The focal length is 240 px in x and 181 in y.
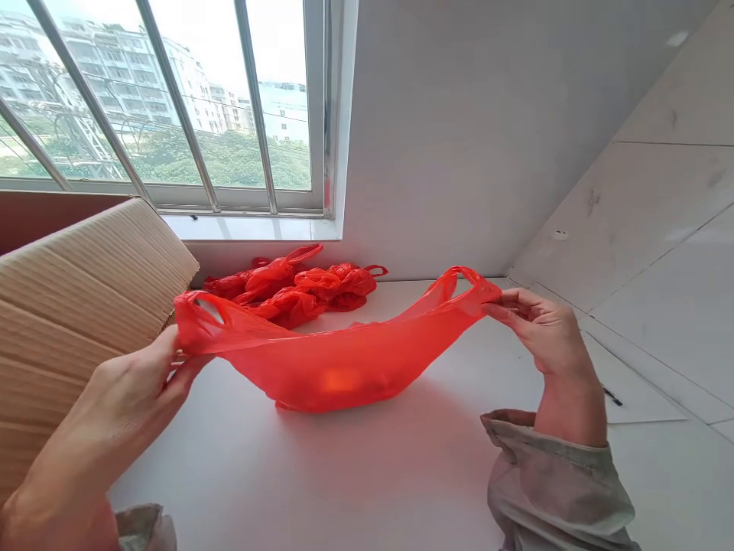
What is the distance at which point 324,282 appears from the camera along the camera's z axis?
469mm

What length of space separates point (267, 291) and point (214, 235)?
0.31 meters

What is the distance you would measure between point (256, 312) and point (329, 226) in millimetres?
327

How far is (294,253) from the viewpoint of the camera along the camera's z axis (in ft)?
1.68

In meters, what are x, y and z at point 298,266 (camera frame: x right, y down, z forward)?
(-0.149, -0.025, 0.525)

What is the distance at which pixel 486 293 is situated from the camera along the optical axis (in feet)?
0.78

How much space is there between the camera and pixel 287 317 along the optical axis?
44.4 cm

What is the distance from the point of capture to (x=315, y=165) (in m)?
0.58

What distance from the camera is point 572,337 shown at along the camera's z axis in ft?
0.73

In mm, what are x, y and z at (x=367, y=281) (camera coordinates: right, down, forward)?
(2, 15, 502)

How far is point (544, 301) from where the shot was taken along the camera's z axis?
0.24 metres

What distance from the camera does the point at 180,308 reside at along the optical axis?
189 millimetres

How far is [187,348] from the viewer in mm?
198

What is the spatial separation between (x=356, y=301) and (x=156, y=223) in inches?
14.73

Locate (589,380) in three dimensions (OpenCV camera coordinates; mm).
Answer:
(188, 117, 203)

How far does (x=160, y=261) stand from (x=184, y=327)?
0.667 ft
